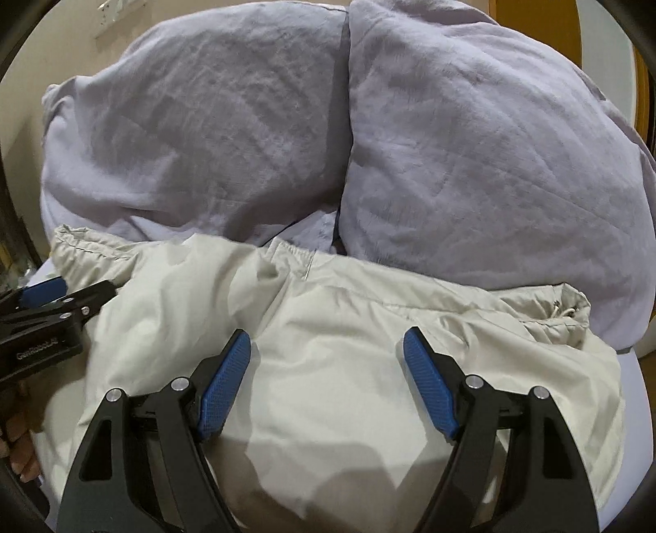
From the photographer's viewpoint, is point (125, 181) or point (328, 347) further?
point (125, 181)

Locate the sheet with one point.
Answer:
(634, 394)

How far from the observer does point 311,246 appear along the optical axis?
0.823 ft

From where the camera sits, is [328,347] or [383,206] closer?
[328,347]

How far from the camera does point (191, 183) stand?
20.4 centimetres

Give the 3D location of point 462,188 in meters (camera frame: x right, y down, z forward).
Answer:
(0.098, -0.057, 0.158)

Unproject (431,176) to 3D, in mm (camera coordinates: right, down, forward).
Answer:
(76, -67, 167)

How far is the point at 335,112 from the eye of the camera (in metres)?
0.205

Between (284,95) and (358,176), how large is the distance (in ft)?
0.331

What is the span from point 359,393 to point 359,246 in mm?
156

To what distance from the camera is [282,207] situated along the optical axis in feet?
0.785

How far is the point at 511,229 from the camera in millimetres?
152

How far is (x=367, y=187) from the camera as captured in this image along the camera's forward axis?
21.0cm

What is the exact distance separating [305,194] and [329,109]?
0.087m

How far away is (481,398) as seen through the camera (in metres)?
0.061

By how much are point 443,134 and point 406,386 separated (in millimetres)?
163

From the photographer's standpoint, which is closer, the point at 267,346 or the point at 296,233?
the point at 267,346

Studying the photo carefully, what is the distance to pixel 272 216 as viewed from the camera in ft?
0.790
